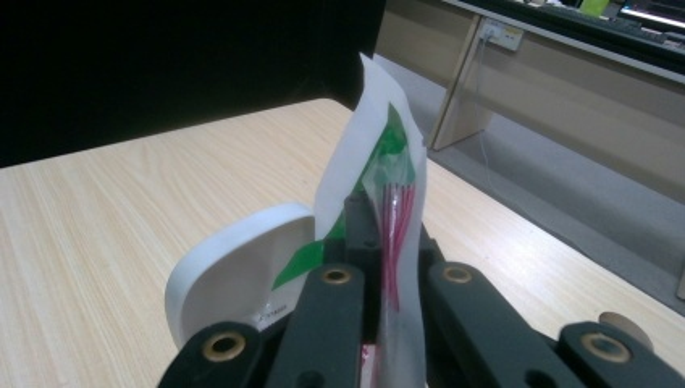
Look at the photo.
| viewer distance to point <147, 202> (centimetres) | 37.5 |
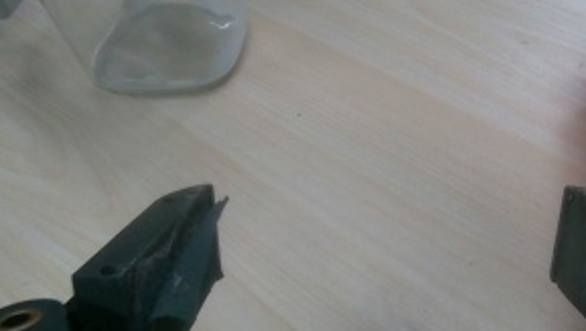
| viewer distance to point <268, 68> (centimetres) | 22.0 |
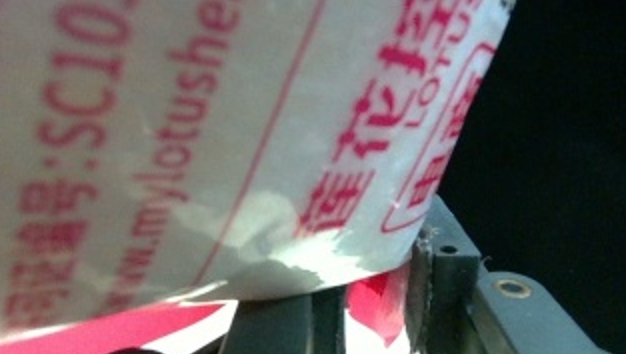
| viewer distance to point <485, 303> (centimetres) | 6.8 |
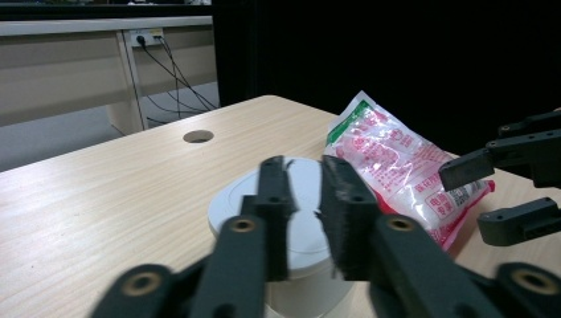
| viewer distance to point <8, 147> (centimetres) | 171.0 |
